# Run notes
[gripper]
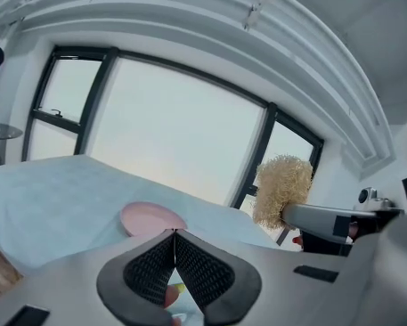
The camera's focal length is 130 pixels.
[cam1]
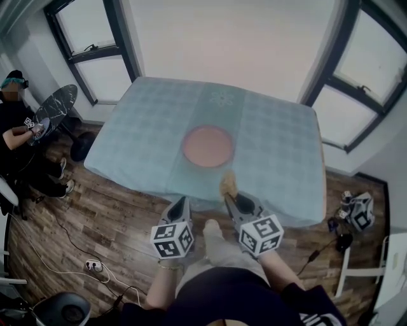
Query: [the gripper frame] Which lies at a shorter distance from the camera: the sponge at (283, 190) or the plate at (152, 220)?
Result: the sponge
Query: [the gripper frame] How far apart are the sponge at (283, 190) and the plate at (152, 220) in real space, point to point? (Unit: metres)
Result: ~0.46 m
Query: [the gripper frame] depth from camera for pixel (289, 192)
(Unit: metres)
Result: ~0.15 m
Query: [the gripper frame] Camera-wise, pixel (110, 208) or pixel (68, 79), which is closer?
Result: pixel (110, 208)
